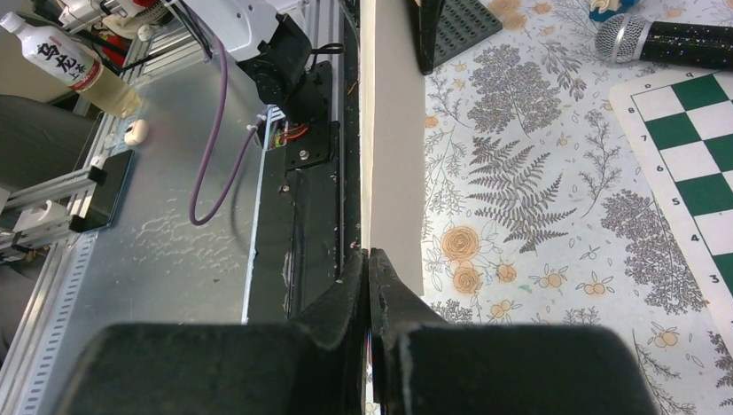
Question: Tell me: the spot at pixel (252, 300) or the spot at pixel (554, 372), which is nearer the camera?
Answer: spot at pixel (554, 372)

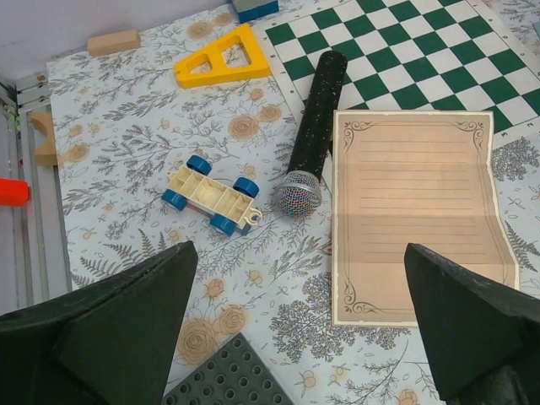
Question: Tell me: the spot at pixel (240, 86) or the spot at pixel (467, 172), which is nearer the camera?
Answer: spot at pixel (467, 172)

